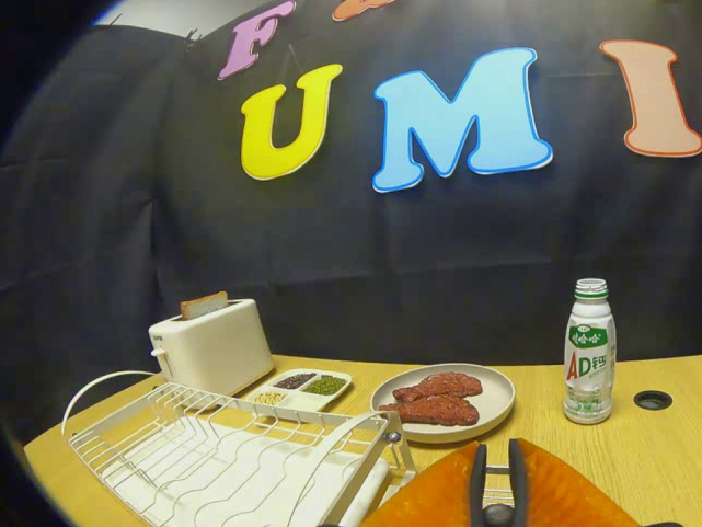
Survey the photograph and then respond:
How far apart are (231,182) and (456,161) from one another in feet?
1.942

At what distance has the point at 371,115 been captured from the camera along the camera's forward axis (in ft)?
2.275

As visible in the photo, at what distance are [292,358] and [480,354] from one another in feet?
1.386

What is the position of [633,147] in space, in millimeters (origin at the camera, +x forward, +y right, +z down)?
(424, 427, -242)

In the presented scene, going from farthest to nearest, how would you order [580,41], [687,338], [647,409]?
1. [580,41]
2. [687,338]
3. [647,409]

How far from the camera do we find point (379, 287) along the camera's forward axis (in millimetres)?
694

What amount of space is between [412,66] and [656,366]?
0.806m

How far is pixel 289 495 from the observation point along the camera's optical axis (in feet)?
0.957

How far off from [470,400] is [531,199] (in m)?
0.376

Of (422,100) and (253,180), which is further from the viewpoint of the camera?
(253,180)

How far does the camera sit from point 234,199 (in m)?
0.891

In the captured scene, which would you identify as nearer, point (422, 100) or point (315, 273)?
point (422, 100)

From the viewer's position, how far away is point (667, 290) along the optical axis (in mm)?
413

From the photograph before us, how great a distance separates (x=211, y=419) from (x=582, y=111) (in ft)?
2.771

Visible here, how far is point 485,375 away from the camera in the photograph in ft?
1.588

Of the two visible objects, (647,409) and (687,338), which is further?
(687,338)

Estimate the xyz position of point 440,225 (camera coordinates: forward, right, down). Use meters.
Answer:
(0.617, 0.155, -0.078)

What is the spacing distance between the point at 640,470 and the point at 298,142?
2.918 feet

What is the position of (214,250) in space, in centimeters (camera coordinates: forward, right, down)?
(93.4, -38.3, -4.9)

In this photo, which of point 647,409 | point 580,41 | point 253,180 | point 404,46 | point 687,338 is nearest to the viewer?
point 647,409

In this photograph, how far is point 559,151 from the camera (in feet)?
1.606

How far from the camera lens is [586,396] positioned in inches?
12.06

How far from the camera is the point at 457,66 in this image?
1.931 feet
